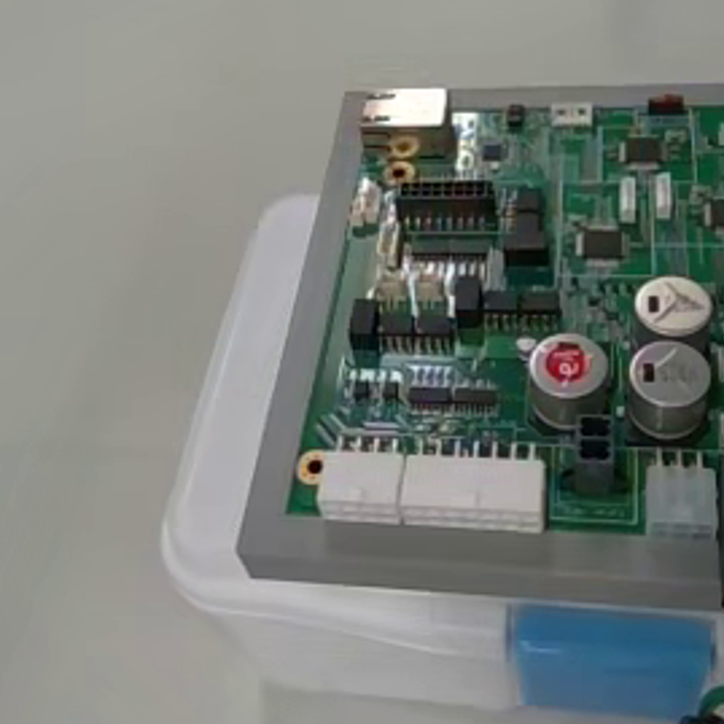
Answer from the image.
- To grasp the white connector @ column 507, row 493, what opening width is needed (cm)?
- Close to 1.7 cm.
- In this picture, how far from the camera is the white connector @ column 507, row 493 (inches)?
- Around 9.2 in.
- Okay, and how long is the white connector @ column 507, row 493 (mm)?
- Somewhere around 32 mm.
